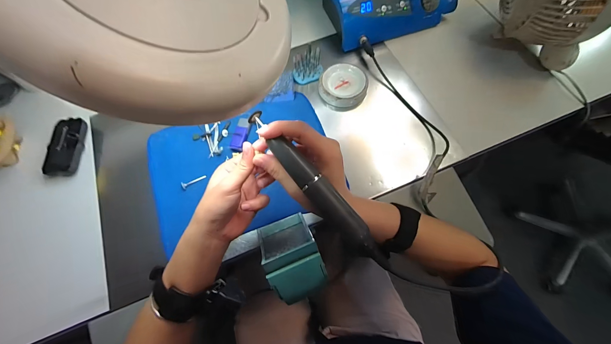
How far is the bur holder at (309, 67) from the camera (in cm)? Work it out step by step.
Edges: (308, 44), (308, 83)
True span ≈ 7.7 cm
Span in pixels = 83 - 44 = 39 px
Focal length ≈ 260 px
Distance from the camera = focal length × true span / span in pixels = 260 × 7.7 / 39 = 51.3 cm
